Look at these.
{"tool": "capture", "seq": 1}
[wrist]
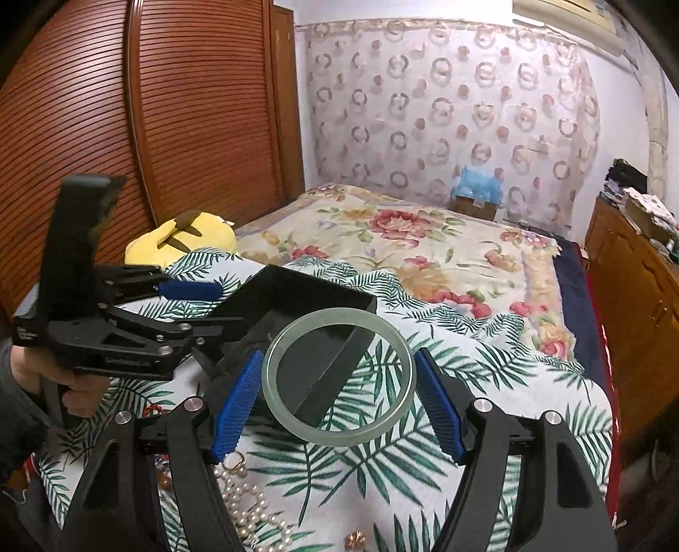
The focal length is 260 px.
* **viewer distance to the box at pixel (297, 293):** 27.6 cm.
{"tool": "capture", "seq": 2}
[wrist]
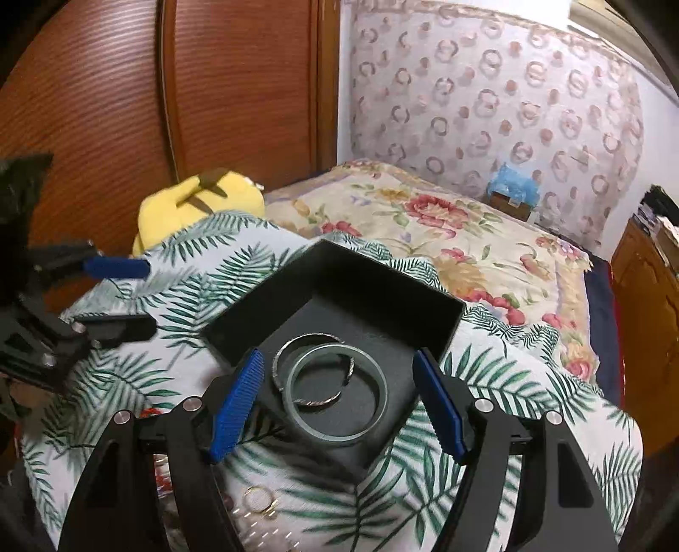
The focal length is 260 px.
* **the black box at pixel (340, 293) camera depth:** 23.2 cm.
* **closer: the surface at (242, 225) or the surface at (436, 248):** The surface at (242, 225).
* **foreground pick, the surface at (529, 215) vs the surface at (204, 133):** The surface at (204, 133).
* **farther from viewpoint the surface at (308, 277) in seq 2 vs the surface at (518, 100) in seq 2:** The surface at (518, 100) in seq 2.
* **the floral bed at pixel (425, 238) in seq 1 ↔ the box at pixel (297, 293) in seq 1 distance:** 86.3 cm.
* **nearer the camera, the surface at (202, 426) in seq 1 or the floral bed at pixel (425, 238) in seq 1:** The surface at (202, 426) in seq 1.
